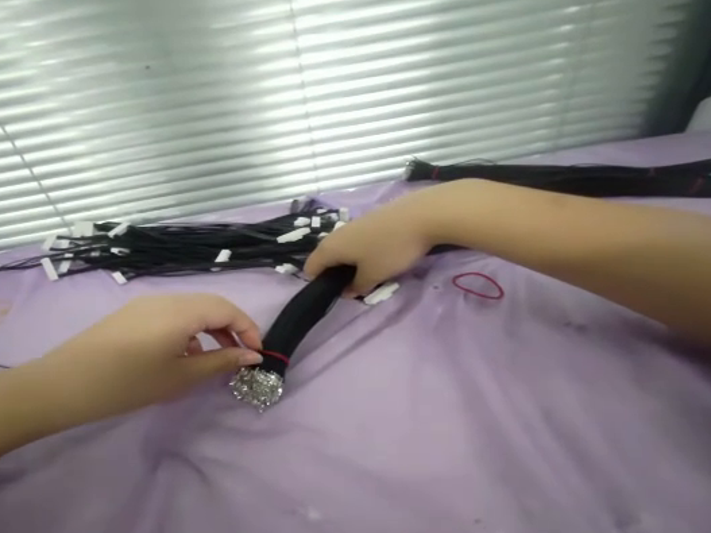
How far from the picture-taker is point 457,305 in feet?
1.028

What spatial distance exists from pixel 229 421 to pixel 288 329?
0.084 metres

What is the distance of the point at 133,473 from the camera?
0.184 meters

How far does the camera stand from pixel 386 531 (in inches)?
6.37

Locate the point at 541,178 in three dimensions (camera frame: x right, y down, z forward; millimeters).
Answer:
(207, -131, 570)

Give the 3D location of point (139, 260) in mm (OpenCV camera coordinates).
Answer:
(-239, -10, 438)

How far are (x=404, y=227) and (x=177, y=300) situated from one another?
0.470 ft

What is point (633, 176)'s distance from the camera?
0.529 m

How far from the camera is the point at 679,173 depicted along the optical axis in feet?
1.662

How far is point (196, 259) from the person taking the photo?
421 mm

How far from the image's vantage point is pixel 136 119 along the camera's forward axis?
0.517 m

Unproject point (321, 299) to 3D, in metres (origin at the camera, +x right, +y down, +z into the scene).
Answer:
(-0.025, 0.030, 0.294)

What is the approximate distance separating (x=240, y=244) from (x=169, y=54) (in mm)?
315

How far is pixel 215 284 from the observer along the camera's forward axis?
0.361 m

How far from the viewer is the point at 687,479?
0.188m

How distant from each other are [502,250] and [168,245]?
1.116 feet
